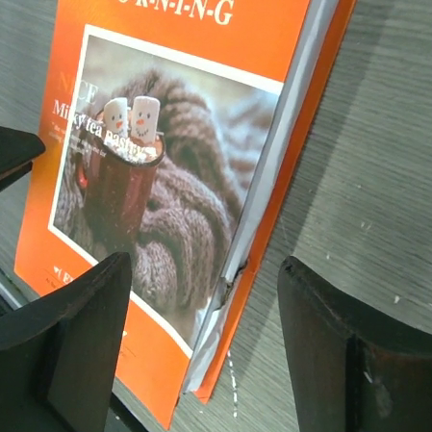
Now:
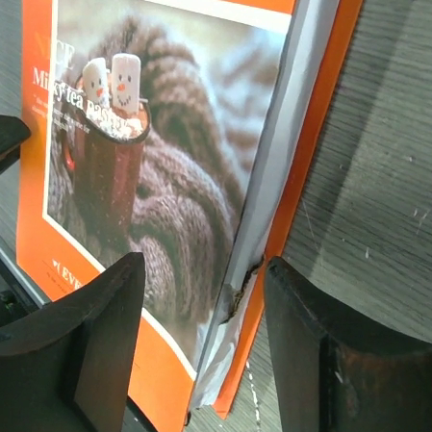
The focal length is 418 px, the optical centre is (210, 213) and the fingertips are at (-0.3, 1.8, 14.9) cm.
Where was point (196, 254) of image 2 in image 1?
[198, 254]
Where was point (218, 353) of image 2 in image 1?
[208, 340]
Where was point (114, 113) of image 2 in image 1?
[131, 141]
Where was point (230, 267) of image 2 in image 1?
[227, 263]
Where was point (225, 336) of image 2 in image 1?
[215, 324]
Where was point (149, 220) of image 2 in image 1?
[157, 228]
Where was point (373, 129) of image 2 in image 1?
[334, 164]
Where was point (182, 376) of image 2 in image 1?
[178, 357]
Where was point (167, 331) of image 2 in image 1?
[166, 320]
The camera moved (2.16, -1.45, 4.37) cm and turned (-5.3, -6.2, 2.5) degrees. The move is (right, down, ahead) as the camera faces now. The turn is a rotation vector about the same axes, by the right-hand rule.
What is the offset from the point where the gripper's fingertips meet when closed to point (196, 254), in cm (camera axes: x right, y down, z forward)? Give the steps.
In image 1: (198, 254)
Lens distortion: small
Corrected for the turn = (198, 254) rotated by (5.3, 6.2, -2.5) degrees = (244, 215)
Shift in x = 244 - 196 = 48 px
Pixels from centre = 244 - 210 = 34 px
Depth = (focal length × move right - pixels from centre × move ahead) / shift = (418 × 2.16 - 34 × 4.37) / 48 = (902.88 - 148.58) / 48 = 754.3 / 48 = 15.7 cm
Right of the camera = (x - centre x) × depth / focal length = (196 - 210) × 15.7 / 418 = -0.5 cm
Down from the camera = (y - centre y) × depth / focal length = (254 - 213) × 15.7 / 418 = 1.5 cm
Offset = (right, down, depth) - fingertips = (-0.5, 1.5, 15.7) - (-0.3, 1.8, 14.9) = (-0.2, -0.3, 0.8) cm
Between the fingers? maybe
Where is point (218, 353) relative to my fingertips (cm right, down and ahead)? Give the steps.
In image 1: (208, 340)
Lens distortion: small
Corrected for the turn = (208, 340) rotated by (5.3, 6.2, -2.5) degrees = (258, 298)
Shift in y = 298 - 353 = -55 px
Pixels from centre = 298 - 213 = 85 px
Depth = (focal length × move down - pixels from centre × move ahead) / shift = (418 × (-1.45) - 85 × 4.37) / (-55) = (-606.1 - 371.45) / (-55) = -977.55 / (-55) = 17.8 cm
Right of the camera = (x - centre x) × depth / focal length = (218 - 210) × 17.8 / 418 = 0.3 cm
Down from the camera = (y - centre y) × depth / focal length = (353 - 213) × 17.8 / 418 = 6.0 cm
Offset = (right, down, depth) - fingertips = (0.3, 6.0, 17.8) - (-0.3, 1.8, 14.9) = (0.6, 4.2, 2.9) cm
Between the fingers? no
